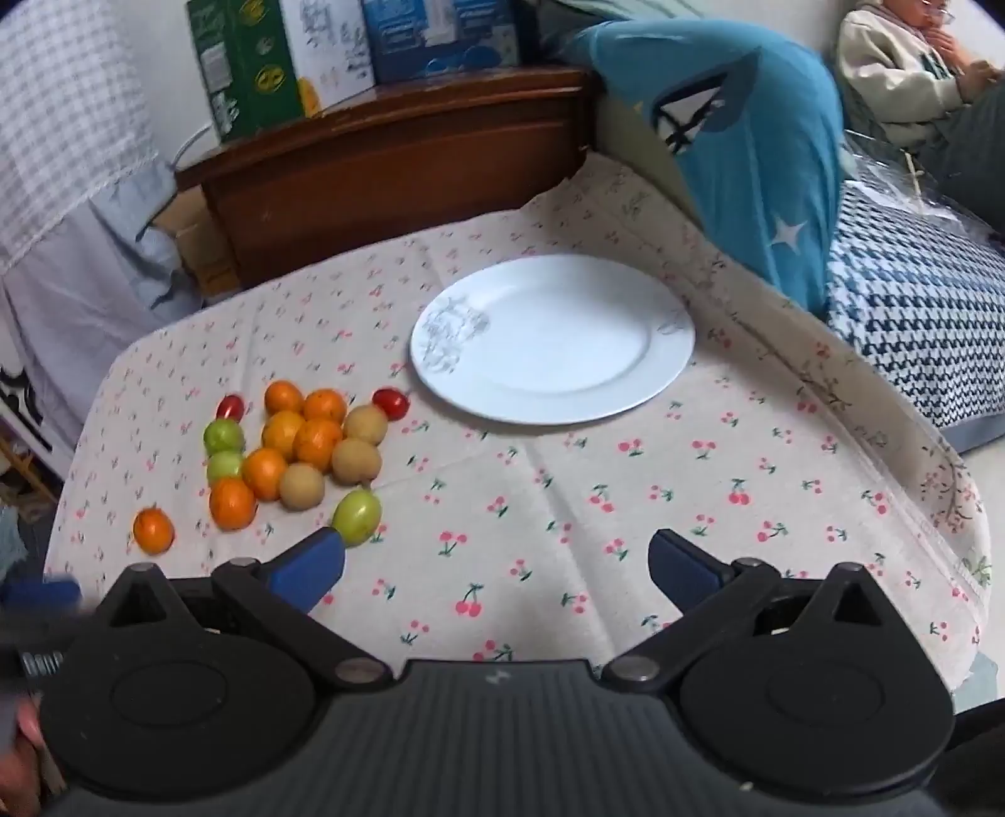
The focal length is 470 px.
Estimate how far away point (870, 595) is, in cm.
6.2
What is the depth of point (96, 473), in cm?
30.6
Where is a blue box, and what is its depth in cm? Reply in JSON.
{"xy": [416, 38], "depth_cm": 51.2}
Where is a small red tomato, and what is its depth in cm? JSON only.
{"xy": [389, 401], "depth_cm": 29.6}
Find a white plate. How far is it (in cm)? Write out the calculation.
Location: (546, 339)
Edge pixels: (411, 350), (693, 329)
Apparent size = sqrt((693 - 411)**2 + (350 - 329)**2) = 283 px
Real size ~ 20.1 cm
Depth = focal length * real size / apparent size = 470 * 20.1 / 283 = 33.4 cm
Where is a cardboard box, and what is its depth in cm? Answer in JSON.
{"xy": [274, 61], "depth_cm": 32.9}
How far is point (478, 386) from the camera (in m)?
0.300
